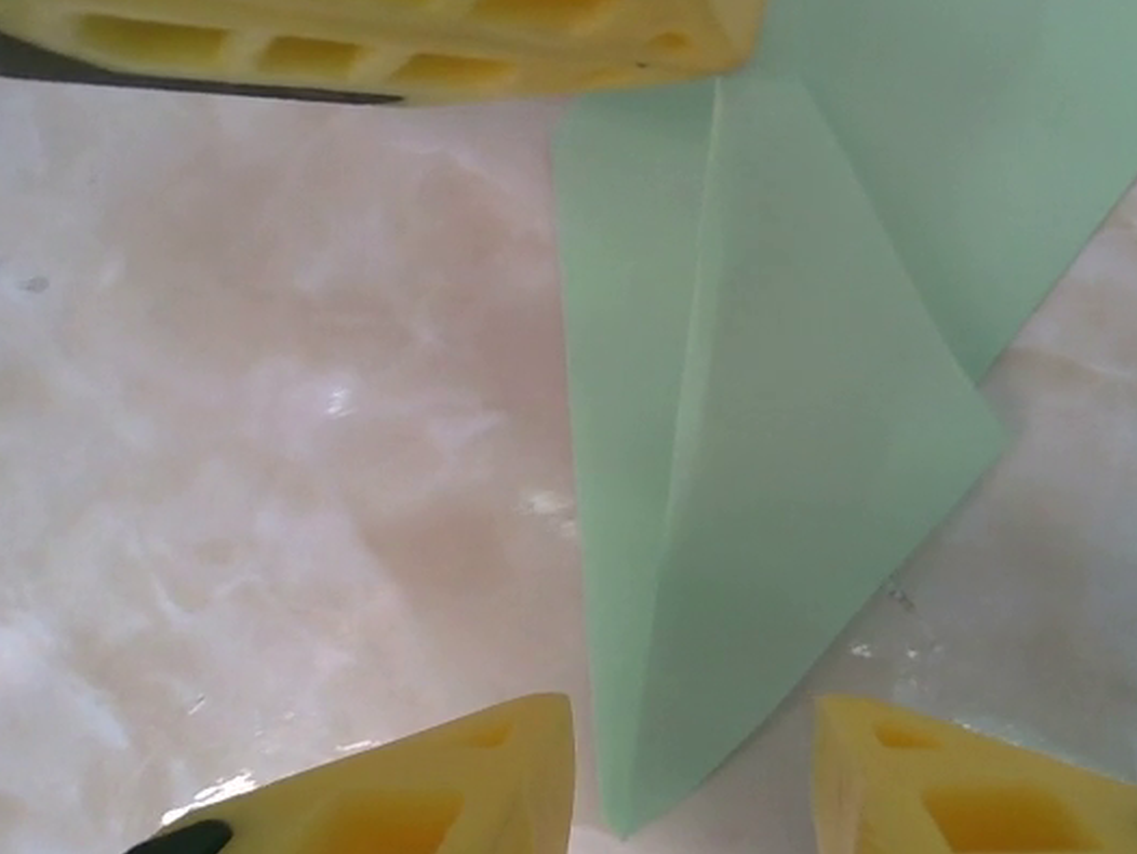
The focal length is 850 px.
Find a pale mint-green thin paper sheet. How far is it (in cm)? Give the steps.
Pixel: (811, 241)
Edge pixels: (560, 137), (972, 383)
Size in the image = sqrt((972 - 560)**2 + (383 - 137)**2) = 480 px
True size ~ 9.3 cm
Depth = focal length * true size / size in the image = 850 * 9.3 / 480 = 16.5 cm
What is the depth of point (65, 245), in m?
0.17
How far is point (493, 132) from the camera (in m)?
0.17
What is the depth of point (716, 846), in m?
0.14
